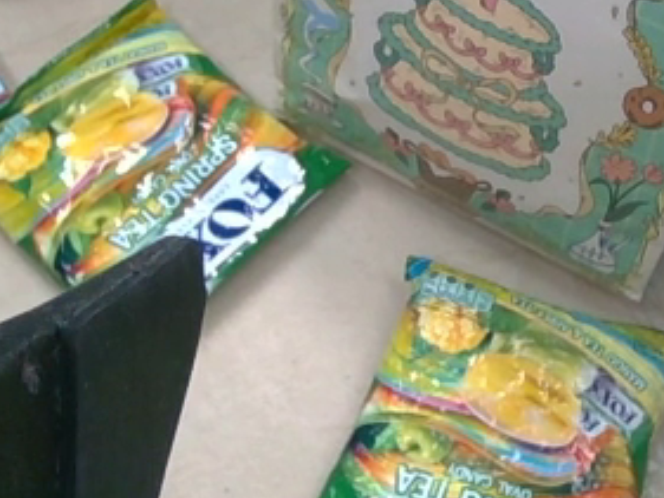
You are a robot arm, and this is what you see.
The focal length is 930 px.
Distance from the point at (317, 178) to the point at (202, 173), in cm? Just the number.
5.4

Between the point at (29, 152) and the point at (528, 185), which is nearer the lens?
point at (528, 185)

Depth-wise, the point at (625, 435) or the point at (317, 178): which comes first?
point at (625, 435)

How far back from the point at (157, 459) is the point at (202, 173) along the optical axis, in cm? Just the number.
31.5

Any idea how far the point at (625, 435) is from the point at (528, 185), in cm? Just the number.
11.2

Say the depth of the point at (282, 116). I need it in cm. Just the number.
47.8

